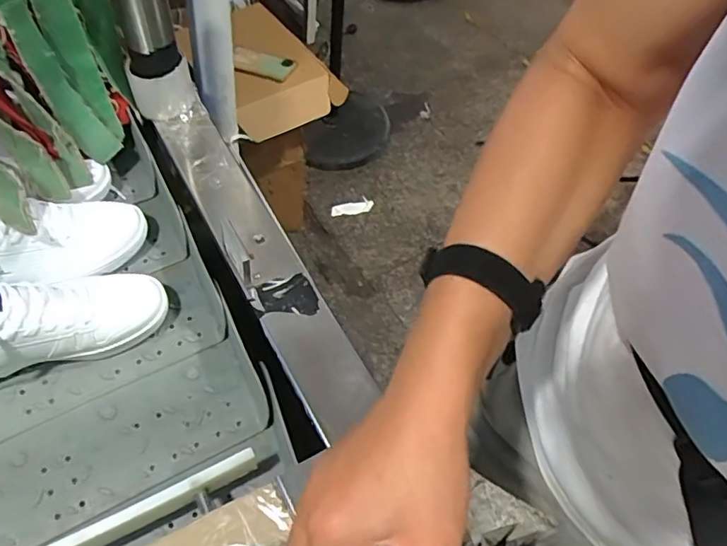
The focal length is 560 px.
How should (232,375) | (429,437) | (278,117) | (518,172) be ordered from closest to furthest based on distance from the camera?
1. (429,437)
2. (518,172)
3. (232,375)
4. (278,117)

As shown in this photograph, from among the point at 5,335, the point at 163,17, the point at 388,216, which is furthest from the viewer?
the point at 388,216

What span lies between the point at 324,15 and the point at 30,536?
2189 millimetres

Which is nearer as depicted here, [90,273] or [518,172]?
[518,172]

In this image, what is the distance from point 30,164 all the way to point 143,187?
16.0 cm

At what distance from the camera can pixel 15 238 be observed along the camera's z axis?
1.946 ft

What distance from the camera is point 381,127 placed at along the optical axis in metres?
1.948

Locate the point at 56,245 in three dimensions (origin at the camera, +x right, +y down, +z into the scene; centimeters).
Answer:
(-35.7, -3.2, 62.6)

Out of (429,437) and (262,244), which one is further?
(262,244)

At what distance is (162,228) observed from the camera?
0.737 m

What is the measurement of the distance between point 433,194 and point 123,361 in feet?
4.266

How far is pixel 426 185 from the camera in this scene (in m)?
1.776

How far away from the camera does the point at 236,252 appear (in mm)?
615

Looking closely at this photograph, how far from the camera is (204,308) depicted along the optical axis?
68.0 cm

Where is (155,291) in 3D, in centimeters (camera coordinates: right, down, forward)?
(-24.6, 2.2, 64.4)

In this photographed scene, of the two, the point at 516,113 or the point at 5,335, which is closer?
the point at 516,113

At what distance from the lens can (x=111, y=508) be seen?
1.832 ft

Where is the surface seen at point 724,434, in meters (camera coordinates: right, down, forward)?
(0.165, 0.074, 0.270)

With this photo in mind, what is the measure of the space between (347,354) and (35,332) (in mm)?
325

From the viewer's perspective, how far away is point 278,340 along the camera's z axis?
604 mm

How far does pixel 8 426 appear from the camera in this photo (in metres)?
0.583

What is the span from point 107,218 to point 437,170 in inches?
51.56

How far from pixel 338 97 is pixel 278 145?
205 mm
